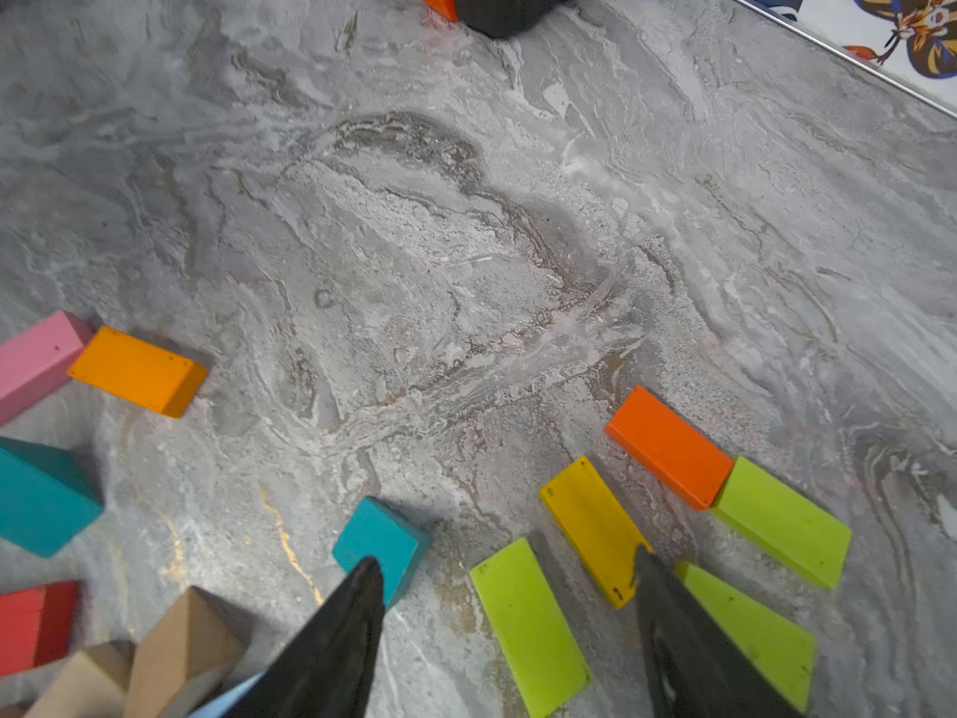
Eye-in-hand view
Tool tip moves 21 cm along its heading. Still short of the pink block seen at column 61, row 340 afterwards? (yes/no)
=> No
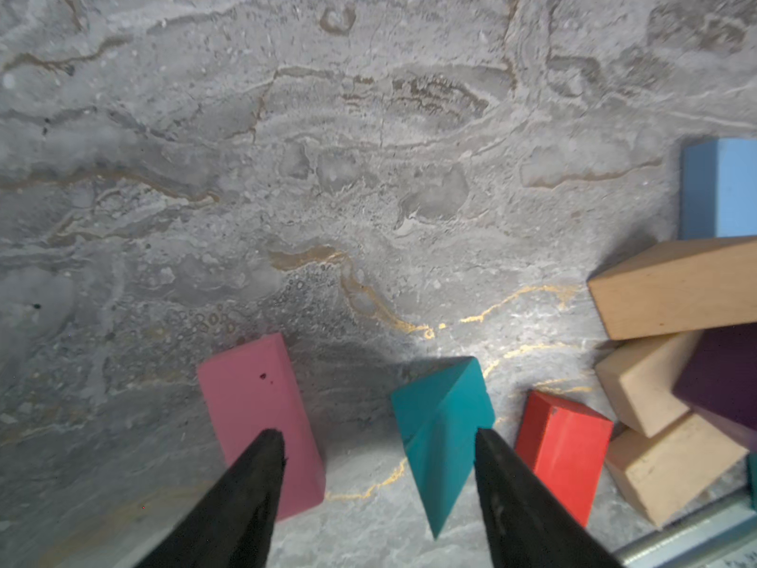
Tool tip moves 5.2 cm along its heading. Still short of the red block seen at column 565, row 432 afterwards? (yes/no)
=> No
